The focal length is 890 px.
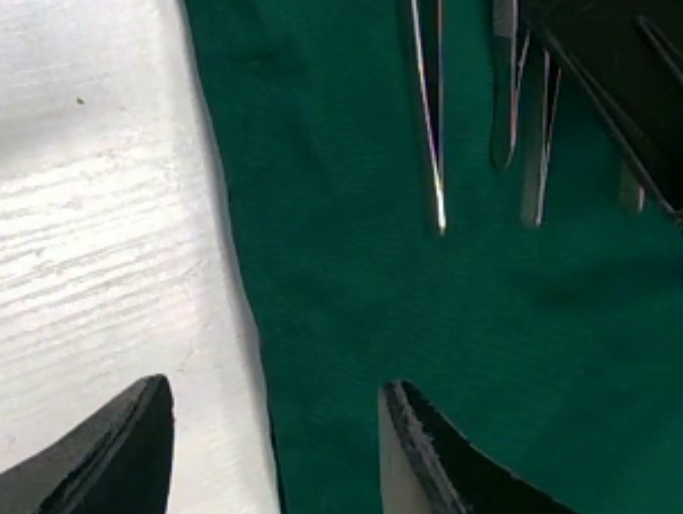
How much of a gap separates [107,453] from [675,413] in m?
0.304

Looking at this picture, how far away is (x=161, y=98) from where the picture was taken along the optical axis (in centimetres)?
23.0

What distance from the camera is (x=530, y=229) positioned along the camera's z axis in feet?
0.970

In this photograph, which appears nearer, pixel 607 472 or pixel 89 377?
pixel 89 377

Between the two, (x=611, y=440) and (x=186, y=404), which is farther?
(x=611, y=440)

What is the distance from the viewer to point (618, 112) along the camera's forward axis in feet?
0.822

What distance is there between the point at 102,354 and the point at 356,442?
0.292ft

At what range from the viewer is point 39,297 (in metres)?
0.230

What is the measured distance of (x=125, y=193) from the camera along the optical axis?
0.232 metres

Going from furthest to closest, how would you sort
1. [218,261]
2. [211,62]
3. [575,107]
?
[575,107], [218,261], [211,62]

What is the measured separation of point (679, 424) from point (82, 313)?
249mm

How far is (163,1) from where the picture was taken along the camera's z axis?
8.77 inches

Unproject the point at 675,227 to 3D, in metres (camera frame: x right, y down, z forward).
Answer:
(0.121, -0.010, 0.328)

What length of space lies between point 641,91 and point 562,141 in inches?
1.85

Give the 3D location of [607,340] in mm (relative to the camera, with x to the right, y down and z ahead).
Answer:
(97, 31, 327)

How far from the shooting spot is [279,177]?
24.7cm

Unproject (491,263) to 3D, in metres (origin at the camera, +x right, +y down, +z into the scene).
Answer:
(0.049, 0.002, 0.291)

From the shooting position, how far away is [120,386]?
0.814 ft

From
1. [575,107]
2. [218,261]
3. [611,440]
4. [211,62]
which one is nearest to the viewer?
[211,62]

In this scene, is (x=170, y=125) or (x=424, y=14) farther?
(x=424, y=14)

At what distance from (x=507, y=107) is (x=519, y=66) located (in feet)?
0.041

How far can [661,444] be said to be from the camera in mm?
361
